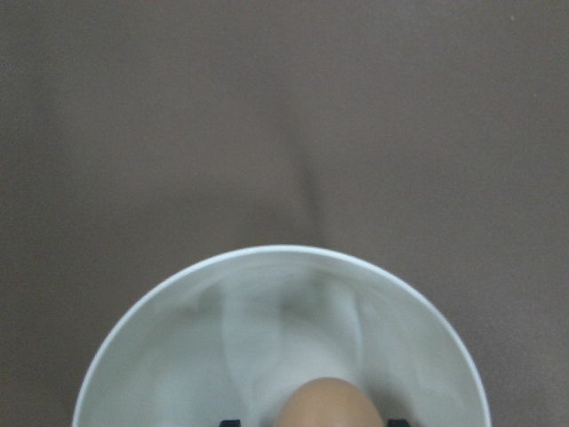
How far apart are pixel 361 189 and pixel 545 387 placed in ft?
0.366

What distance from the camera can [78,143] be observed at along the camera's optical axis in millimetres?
161

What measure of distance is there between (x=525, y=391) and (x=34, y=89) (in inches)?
9.09

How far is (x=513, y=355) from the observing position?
0.553ft

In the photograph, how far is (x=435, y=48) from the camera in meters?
0.164

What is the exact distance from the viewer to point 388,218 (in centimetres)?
16.5

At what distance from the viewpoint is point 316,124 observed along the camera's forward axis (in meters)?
0.164

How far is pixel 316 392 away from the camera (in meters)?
0.146

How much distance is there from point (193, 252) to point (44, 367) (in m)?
0.074

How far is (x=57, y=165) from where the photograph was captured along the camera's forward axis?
161 mm

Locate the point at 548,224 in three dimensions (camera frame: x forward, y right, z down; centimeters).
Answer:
(16.7, 10.7, 0.4)

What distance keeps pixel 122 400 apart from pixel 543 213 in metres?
0.178

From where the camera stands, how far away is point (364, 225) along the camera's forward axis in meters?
0.165

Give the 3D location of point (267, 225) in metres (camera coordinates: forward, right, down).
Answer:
(0.164, -0.007, 0.004)

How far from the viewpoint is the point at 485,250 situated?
0.548 ft

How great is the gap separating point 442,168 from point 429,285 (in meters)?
0.047

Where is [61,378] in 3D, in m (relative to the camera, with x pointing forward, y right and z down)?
(0.163, -0.088, 0.064)

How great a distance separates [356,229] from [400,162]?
3.2 centimetres
